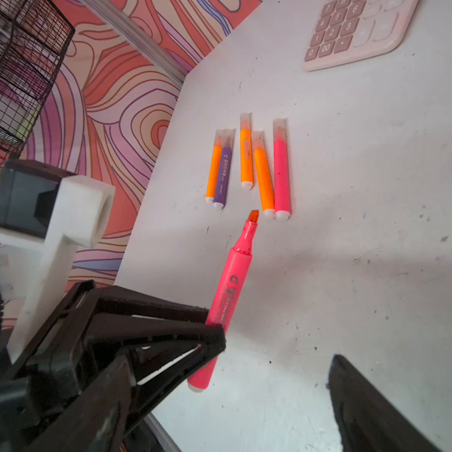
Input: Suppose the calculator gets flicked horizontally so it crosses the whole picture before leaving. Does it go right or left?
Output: left
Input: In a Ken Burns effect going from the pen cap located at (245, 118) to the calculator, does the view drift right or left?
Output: right
